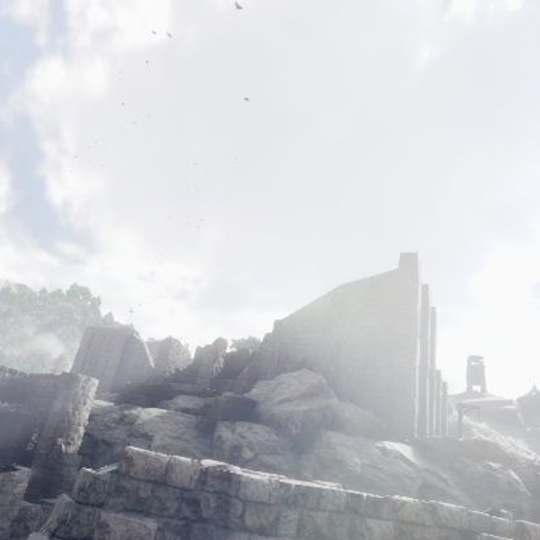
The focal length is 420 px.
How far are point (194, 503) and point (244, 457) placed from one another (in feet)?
44.9

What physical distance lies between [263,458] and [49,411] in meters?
11.0

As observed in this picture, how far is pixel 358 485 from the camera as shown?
1777 cm

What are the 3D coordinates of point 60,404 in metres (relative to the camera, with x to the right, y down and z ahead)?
(-10.14, 6.63, 19.65)

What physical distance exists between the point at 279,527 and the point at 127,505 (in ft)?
7.71

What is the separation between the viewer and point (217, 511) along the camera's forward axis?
6.03 meters

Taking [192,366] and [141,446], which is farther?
[192,366]

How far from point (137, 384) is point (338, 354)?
14.7m

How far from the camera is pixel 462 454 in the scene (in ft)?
69.4

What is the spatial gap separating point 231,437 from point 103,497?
15063 millimetres

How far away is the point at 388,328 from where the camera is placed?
93.8 ft

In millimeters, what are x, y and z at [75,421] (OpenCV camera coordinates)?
(-9462, 7520, 19838)

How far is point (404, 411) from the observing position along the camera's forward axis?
25.4m

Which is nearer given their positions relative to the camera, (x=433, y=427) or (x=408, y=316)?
(x=408, y=316)

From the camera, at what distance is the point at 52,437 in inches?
750

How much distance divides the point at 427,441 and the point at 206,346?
714 inches

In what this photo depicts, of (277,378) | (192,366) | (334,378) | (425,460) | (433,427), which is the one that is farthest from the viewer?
(192,366)

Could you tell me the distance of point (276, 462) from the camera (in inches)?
744

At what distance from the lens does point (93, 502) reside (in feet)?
17.5

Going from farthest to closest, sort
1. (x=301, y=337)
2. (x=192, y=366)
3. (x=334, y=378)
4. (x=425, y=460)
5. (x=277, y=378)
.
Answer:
(x=192, y=366)
(x=301, y=337)
(x=334, y=378)
(x=277, y=378)
(x=425, y=460)

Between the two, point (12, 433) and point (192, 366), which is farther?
point (192, 366)

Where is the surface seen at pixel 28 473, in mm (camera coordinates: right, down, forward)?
(-7943, 6763, 13254)

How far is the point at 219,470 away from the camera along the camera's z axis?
6.22 metres
